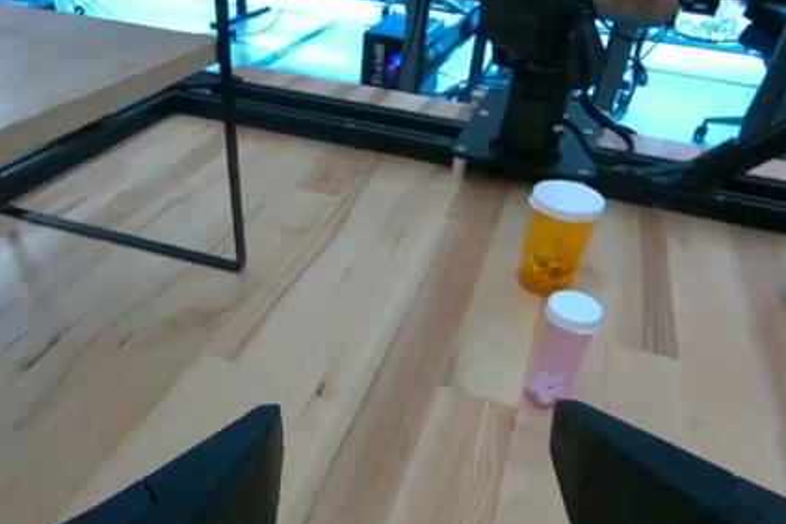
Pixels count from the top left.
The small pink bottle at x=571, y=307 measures 2.3 cm across.
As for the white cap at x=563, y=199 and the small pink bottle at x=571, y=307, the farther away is the white cap.
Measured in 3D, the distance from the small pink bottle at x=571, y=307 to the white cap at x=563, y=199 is 11.6 cm.
